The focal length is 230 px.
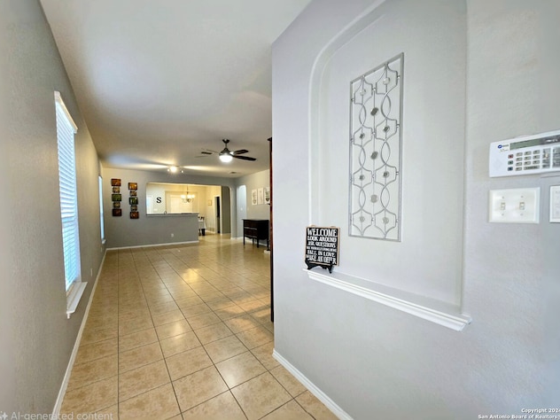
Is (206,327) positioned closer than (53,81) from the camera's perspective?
No

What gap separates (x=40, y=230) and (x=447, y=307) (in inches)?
82.5

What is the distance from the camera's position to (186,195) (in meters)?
11.8

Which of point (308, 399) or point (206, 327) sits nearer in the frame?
point (308, 399)

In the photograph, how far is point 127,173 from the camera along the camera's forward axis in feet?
23.2

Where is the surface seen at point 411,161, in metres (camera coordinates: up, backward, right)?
(0.24, -1.13, 0.65)

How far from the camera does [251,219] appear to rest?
8370 millimetres

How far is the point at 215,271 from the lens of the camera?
15.2 feet

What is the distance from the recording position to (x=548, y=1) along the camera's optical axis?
68 centimetres

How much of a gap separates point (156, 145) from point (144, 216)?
143 inches

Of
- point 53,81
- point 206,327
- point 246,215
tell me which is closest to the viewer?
point 53,81

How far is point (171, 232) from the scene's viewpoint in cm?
783

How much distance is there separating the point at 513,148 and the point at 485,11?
0.49 meters

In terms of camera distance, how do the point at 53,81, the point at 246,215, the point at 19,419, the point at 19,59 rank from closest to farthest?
the point at 19,419 → the point at 19,59 → the point at 53,81 → the point at 246,215

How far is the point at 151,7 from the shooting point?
4.76 ft

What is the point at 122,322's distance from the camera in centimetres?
256

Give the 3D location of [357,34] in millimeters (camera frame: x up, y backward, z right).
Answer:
(1022, -1335, 450)

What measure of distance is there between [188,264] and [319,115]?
15.6 ft

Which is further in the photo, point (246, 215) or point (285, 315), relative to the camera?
point (246, 215)

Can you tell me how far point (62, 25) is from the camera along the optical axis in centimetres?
159

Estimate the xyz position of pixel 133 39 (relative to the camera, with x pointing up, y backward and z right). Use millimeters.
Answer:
(1283, -1721, -1104)

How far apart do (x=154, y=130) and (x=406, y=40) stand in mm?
3772

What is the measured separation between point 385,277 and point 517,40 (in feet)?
3.46
